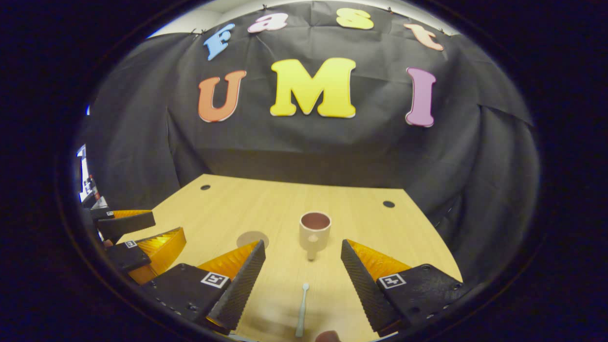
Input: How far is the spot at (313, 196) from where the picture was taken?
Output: 59.4 cm
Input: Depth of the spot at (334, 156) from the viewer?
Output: 65.4 cm
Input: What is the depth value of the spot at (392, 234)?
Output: 36.5 cm
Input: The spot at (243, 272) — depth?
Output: 7.9 cm
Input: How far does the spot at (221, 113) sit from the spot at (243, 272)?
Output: 80.5 cm
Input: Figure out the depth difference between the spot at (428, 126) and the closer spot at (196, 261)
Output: 26.2 cm
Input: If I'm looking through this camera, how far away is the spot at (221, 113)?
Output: 67.1 cm
